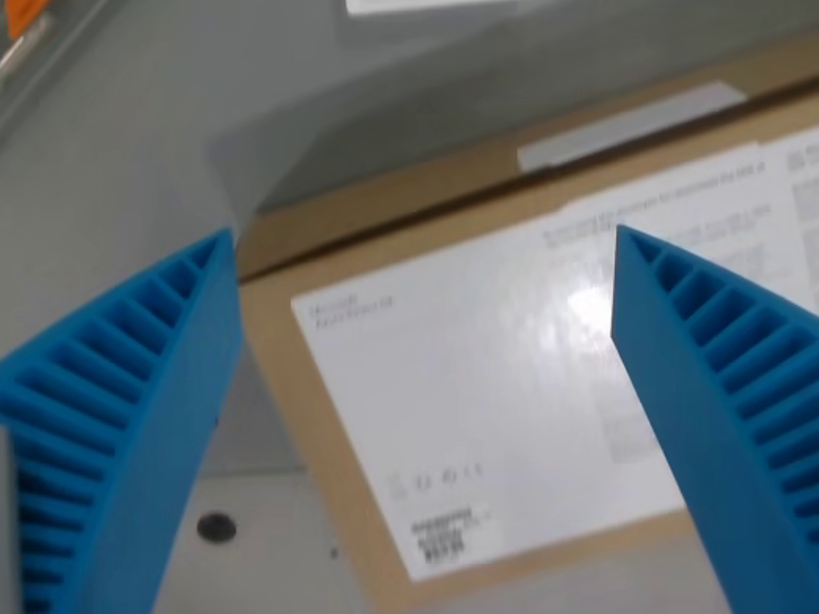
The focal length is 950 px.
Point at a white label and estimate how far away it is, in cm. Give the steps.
Pixel: (708, 99)
Edges: (519, 163), (738, 90)
Apparent span = √((738 - 519)² + (163 - 90)²) = 231 px
Actual span ≈ 7.4 cm
Depth = focal length · actual span / apparent span = 950 · 7.4 / 231 = 30.4 cm
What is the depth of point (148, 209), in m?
0.374
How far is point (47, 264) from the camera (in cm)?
38.3
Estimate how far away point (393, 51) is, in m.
0.349
